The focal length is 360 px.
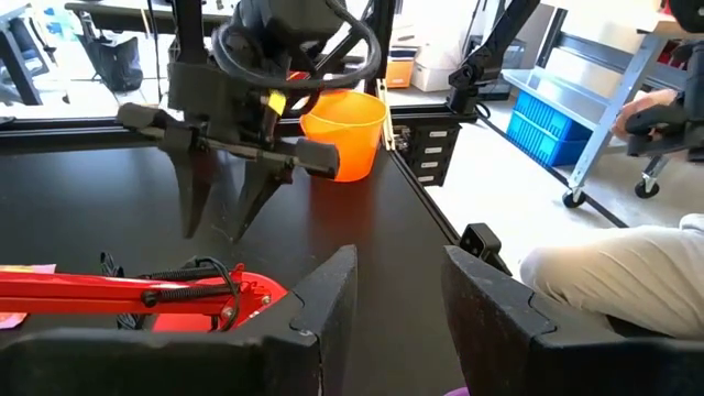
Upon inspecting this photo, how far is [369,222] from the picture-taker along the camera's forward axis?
54.4 centimetres

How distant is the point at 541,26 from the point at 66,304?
3417mm

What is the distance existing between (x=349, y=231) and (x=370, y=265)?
6.9 centimetres

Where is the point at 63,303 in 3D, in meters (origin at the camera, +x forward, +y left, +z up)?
(0.203, 0.168, -0.058)

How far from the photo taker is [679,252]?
0.71 m

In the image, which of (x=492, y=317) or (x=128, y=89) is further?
(x=128, y=89)

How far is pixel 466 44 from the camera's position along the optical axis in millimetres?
3353

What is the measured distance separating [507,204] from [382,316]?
6.185 ft

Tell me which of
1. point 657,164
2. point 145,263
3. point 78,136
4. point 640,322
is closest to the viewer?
point 145,263

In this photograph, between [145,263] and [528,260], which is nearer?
[145,263]

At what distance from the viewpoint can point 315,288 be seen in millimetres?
75

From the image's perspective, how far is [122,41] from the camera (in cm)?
257.8

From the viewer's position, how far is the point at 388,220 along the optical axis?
55.3cm

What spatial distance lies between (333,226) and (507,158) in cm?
231.1

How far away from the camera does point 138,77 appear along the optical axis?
9.107ft

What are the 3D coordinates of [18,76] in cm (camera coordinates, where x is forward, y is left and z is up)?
(176.7, 168.5, 62.6)

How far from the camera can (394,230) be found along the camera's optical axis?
1.757ft

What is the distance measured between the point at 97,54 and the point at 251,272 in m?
2.99

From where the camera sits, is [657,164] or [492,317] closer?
[492,317]

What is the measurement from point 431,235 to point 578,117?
2192 millimetres

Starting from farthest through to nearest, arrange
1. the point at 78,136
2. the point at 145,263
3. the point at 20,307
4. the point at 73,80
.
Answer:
the point at 73,80
the point at 78,136
the point at 145,263
the point at 20,307

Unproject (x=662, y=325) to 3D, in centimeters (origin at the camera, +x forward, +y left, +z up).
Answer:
(73.3, -64.0, -25.6)

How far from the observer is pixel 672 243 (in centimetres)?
72.9
